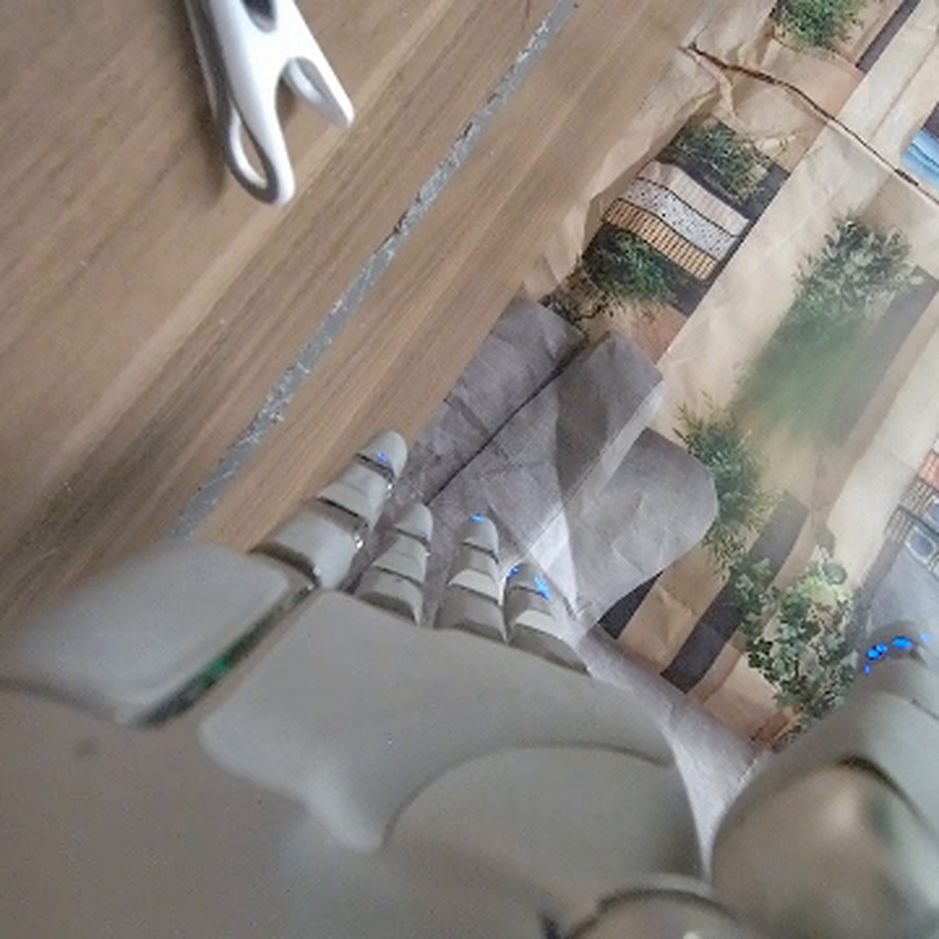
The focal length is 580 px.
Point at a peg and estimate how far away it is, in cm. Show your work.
Location: (264, 84)
Endpoints: (213, 109), (336, 75)
Apparent size = sqrt((336 - 213)^2 + (109 - 75)^2) = 128 px
Actual size: about 3.1 cm
Distance from the camera = focal length * actual size / apparent size = 580 * 3.1 / 128 = 14.0 cm
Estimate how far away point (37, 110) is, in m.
0.111
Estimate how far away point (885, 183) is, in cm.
60.7
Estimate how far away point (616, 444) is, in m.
0.533
